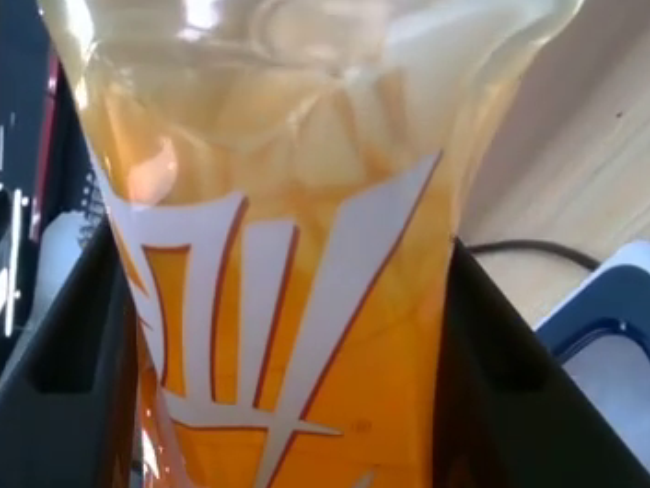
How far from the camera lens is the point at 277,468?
0.087m

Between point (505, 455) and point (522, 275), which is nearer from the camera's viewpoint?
point (505, 455)

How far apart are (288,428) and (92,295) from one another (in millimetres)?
35

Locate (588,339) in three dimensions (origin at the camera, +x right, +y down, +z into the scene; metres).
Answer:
(0.066, 0.024, 0.166)

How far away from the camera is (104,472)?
0.068m

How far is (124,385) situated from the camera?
80 mm

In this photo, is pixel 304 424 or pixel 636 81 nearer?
pixel 304 424

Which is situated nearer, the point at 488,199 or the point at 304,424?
the point at 304,424

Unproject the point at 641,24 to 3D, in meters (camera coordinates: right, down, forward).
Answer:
(0.148, -0.105, 0.312)

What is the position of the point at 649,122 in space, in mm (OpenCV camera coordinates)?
(139, -53, 286)

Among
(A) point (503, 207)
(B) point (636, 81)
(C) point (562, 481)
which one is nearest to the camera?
(C) point (562, 481)

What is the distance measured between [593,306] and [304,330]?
11.4cm

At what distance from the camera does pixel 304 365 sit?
0.081 m

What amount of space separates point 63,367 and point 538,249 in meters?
0.290

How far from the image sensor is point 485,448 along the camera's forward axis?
7.8 centimetres

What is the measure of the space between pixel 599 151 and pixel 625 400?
0.188m

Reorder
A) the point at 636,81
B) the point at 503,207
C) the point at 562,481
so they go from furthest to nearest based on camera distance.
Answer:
the point at 503,207 → the point at 636,81 → the point at 562,481

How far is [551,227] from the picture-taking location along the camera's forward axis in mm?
328

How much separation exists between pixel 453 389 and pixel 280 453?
2.6 centimetres

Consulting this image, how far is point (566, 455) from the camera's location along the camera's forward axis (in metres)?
0.075

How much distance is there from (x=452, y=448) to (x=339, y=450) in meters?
0.015

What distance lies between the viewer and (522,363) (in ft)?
0.289

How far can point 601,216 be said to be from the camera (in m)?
0.296
